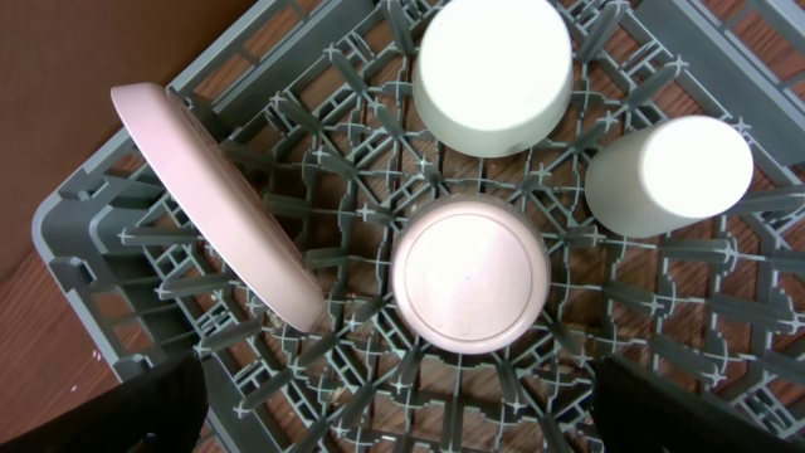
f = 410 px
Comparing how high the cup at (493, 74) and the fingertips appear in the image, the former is higher.
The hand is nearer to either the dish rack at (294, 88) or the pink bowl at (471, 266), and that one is the pink bowl.
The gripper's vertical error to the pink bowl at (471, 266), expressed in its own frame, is 6.2 cm down.
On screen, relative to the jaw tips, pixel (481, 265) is higher.
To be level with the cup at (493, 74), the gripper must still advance 21.1 cm.
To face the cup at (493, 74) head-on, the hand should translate 6.0 cm to the right and 5.0 cm up.
